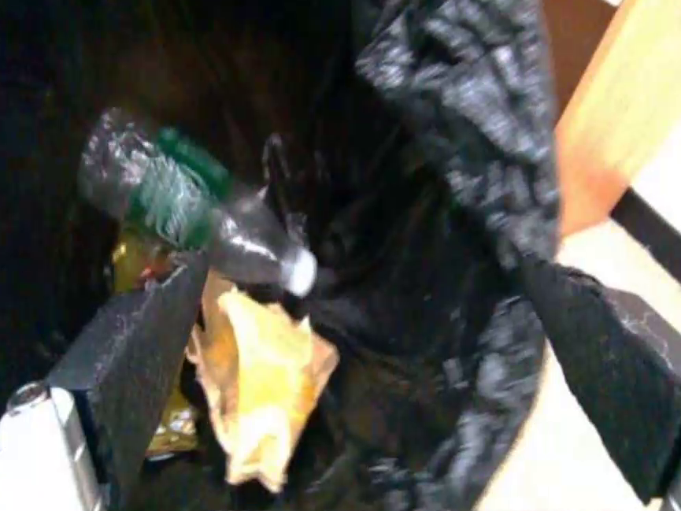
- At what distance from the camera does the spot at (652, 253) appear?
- About 664 mm from the camera.
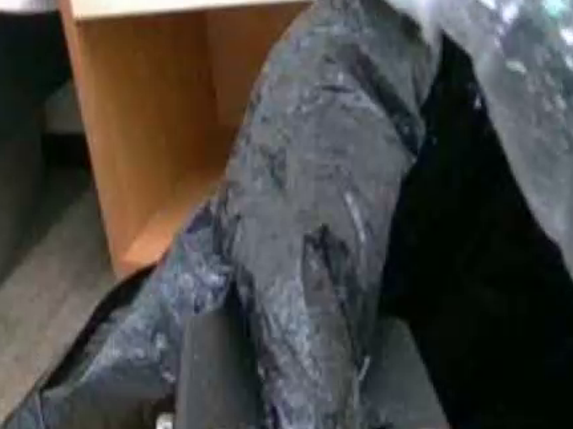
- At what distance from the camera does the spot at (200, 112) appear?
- About 914 mm from the camera.
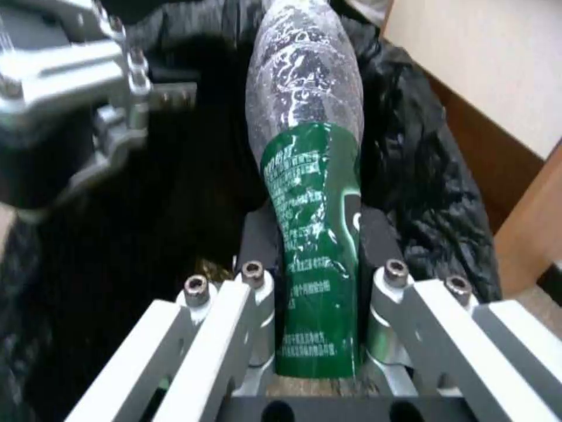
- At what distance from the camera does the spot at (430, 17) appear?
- About 521 mm from the camera.
